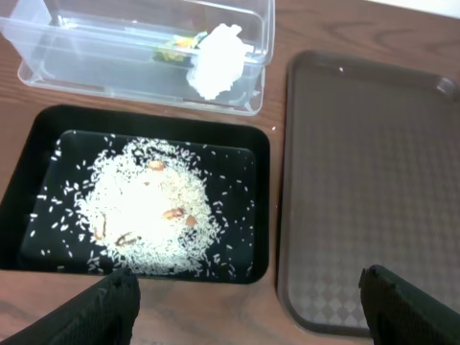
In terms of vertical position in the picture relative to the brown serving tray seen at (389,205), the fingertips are further down.
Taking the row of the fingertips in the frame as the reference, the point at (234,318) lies below it.
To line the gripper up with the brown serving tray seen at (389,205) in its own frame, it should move 18.9 cm right and 14.8 cm down.
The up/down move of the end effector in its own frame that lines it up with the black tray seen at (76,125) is 4.3 cm down.
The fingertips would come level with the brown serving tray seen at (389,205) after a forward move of 28.1 cm.
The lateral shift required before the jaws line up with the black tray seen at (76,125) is 21.2 cm left.
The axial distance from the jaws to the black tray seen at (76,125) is 29.9 cm.
